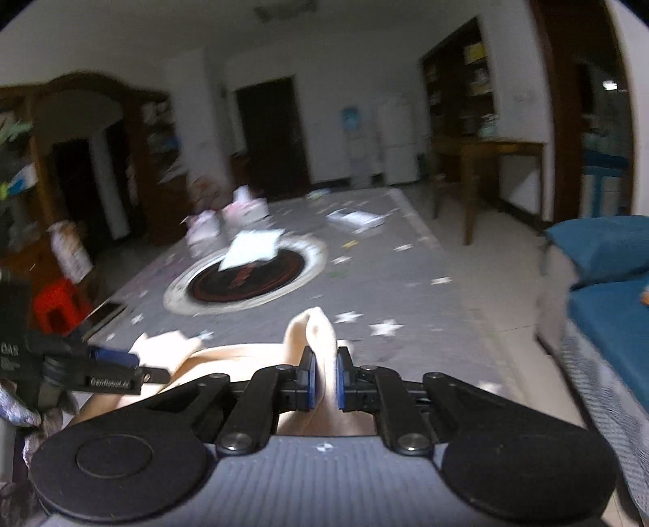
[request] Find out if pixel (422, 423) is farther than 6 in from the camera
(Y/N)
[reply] N
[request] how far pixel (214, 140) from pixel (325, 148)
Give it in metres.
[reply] Somewhere around 1.780 m.
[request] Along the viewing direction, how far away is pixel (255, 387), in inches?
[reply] That's 3.3 in.
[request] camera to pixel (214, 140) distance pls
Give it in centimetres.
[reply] Its depth is about 376.5 cm.
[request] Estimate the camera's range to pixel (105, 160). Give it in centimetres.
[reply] Somewhere near 369.6 cm.
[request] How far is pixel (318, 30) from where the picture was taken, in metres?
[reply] 3.507 m.
